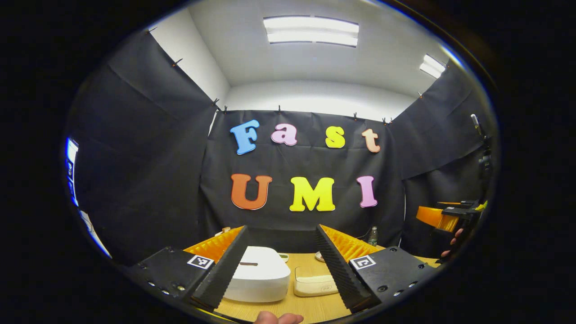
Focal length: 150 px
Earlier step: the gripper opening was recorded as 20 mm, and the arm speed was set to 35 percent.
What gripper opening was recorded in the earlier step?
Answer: The recorded gripper opening was 20 mm.
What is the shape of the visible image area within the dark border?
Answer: The visible image area is roughly oval.
Depth estimate for the spot located at (372, 235), please. Report lengths in inches.
Answer: 24.1 inches
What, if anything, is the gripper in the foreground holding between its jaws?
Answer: The gripper's jaws are open and do not appear to be holding anything.
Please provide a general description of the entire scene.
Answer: The photo is a wide-angle view of a workspace enclosed by black fabric, with large colourful letters mounted on the back. Two dark gripper jaws with orange parts extend over a light wooden table that carries a white object and other items. Part of a hand is visible at the bottom edge, and ceiling lights are visible above.
